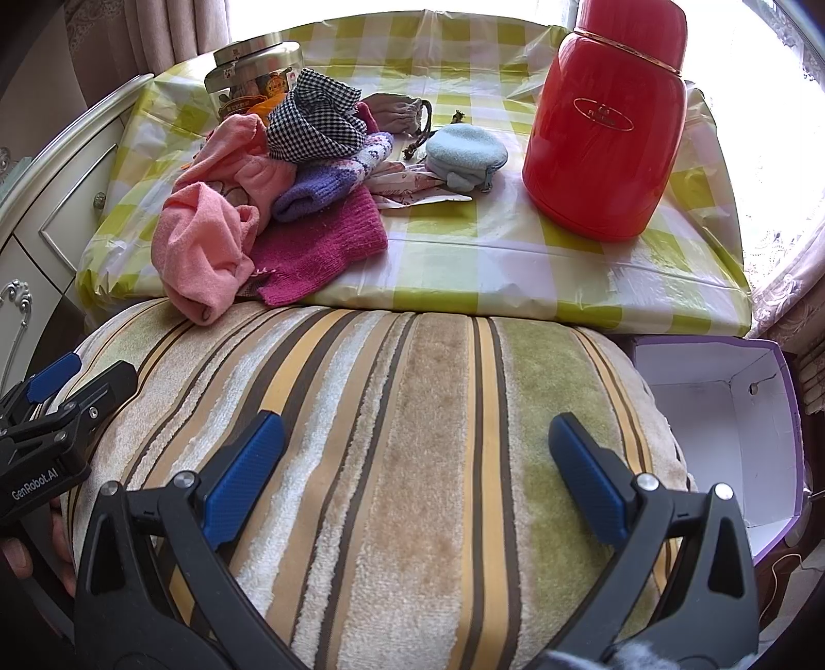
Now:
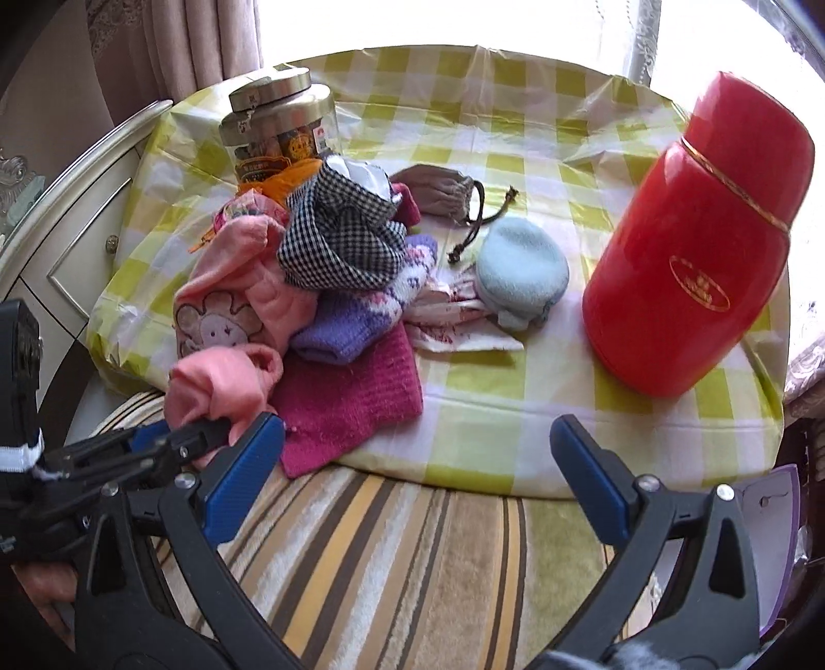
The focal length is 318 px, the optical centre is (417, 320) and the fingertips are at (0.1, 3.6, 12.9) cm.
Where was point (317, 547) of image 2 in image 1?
[287, 345]
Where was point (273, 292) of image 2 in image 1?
[259, 167]
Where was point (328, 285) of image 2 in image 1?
[305, 153]
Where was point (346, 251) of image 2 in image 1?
[320, 127]
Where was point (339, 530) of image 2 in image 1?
[309, 333]
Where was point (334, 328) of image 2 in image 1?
[310, 182]
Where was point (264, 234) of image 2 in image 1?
[254, 125]
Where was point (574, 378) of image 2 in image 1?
[522, 224]
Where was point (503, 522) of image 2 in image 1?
[472, 324]
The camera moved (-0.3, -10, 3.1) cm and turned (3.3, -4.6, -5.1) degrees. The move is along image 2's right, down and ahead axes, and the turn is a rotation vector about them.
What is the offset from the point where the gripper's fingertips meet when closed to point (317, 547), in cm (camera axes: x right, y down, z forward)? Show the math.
In image 1: (287, 345)
Lens distortion: too large to triangulate
Depth by eye ≈ 12.3 cm
Right of the camera ≈ -5.0 cm
Down from the camera ≈ 11.4 cm
Offset = (right, down, depth) − fingertips = (-5.0, 11.4, 12.3) − (0.1, 3.6, 12.9) = (-5.1, 7.8, -0.6) cm
If I closed now, would that point be between the fingertips? no
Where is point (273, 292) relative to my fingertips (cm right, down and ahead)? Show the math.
In image 1: (259, 167)
Lens distortion: too large to triangulate
Depth by eye ≈ 19.3 cm
Right of the camera ≈ -9.5 cm
Down from the camera ≈ -1.8 cm
Offset = (right, down, depth) − fingertips = (-9.5, -1.8, 19.3) − (0.1, 3.6, 12.9) = (-9.6, -5.4, 6.4) cm
If I closed now, would that point be between the fingertips? no
